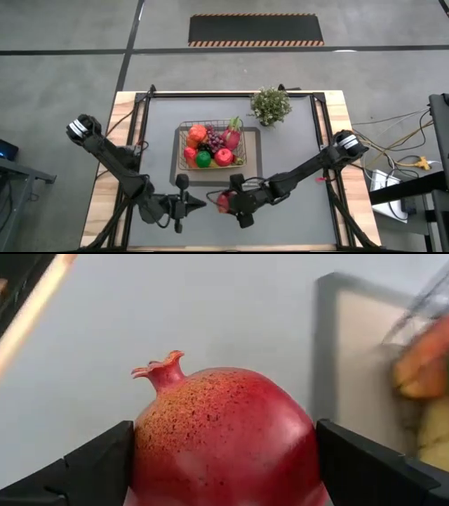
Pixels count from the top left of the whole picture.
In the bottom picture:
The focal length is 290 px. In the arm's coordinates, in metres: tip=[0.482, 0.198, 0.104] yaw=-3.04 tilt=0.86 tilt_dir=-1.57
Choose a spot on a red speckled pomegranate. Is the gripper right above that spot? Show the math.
Red speckled pomegranate: pixel (224, 461)
Spot straight below the gripper: (230, 437)
Gap right in the picture: about -0.007 m
Gap up in the picture: about -0.014 m
Picture right, in the arm's axes = (cos(yaw), sin(yaw)) = (cos(-3.04), sin(-3.04)) = (-0.995, -0.101)
Picture up, in the arm's axes = (-sin(yaw), cos(yaw)) = (0.101, -0.995)
Move = gap right * picture right + gap up * picture up = -0.007 * (-0.995, -0.101) + (-0.014) * (0.101, -0.995) = (0.006, 0.015) m
New position = tip + move = (0.482, 0.198) + (0.006, 0.015) = (0.488, 0.213) m
Distance to move = sqrt(0.006^2 + 0.015^2) = 0.016 m
Lined up (within 0.02 m)? 0.016 < 0.02, so yes
